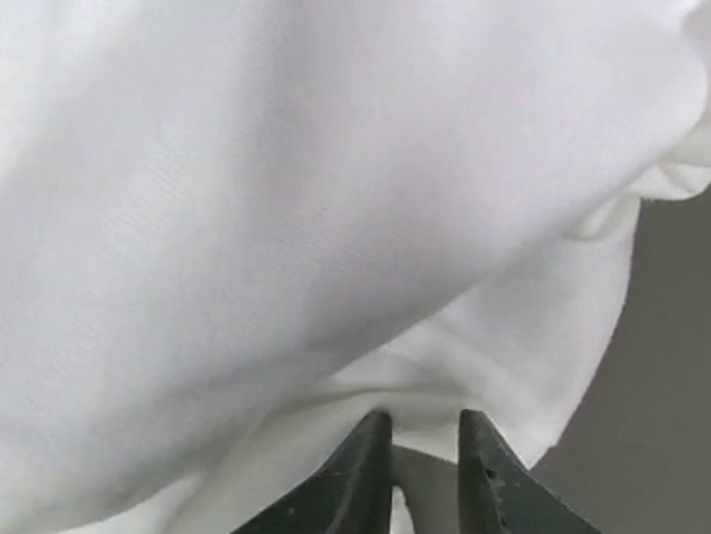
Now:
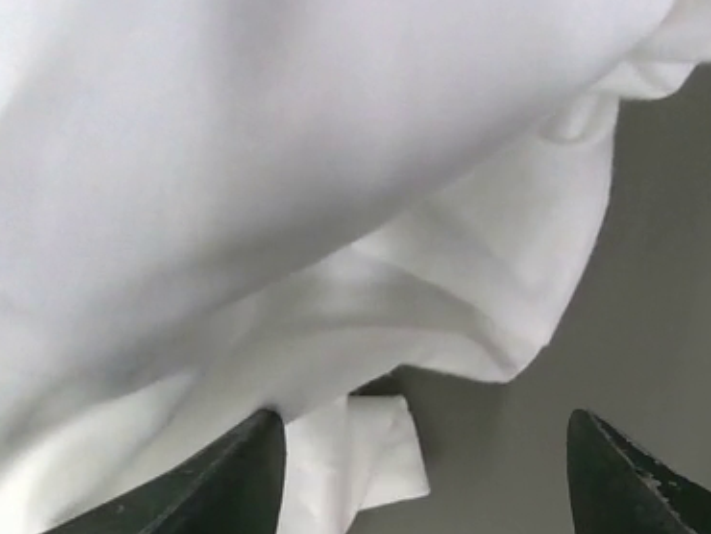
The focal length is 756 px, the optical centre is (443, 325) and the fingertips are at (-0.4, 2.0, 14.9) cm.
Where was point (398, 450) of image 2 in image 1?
out of view
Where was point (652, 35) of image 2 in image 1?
[682, 142]
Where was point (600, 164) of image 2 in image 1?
[618, 262]
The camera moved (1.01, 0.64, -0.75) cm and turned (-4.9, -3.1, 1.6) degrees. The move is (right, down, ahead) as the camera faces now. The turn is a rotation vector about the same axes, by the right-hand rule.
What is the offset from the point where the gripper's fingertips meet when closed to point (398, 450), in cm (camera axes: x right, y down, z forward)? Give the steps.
Match in image 1: out of view, so can't triangulate
Depth: about 16.1 cm
Right of the camera = (x - centre x) * depth / focal length = (398 - 443) * 16.1 / 756 = -1.0 cm
Down from the camera = (y - centre y) * depth / focal length = (450 - 325) * 16.1 / 756 = 2.7 cm
Offset = (right, down, depth) - fingertips = (-1.0, 2.7, 16.1) - (-0.4, 2.0, 14.9) = (-0.6, 0.7, 1.2) cm
Would the fingertips close on that exact spot? maybe
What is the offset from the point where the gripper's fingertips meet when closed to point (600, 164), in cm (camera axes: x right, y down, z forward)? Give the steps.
Match in image 1: (618, 262)
Lens distortion: small
Without the rotation = (618, 262) rotated by (4.9, 3.1, -1.6) degrees = (661, 189)
Disparity in x = 661 - 600 = 61 px
Pixels from centre = 661 - 443 = 218 px
Depth = (focal length * move right - pixels from centre * move ahead) / disparity = (756 * 1.01 - 218 * (-0.75)) / 61 = (763.56 - (-163.5)) / 61 = 927.06 / 61 = 15.2 cm
Right of the camera = (x - centre x) * depth / focal length = (600 - 443) * 15.2 / 756 = 3.2 cm
Down from the camera = (y - centre y) * depth / focal length = (164 - 325) * 15.2 / 756 = -3.2 cm
Offset = (right, down, depth) - fingertips = (3.2, -3.2, 15.2) - (-0.4, 2.0, 14.9) = (3.6, -5.2, 0.3) cm
Would the fingertips close on that exact spot? no
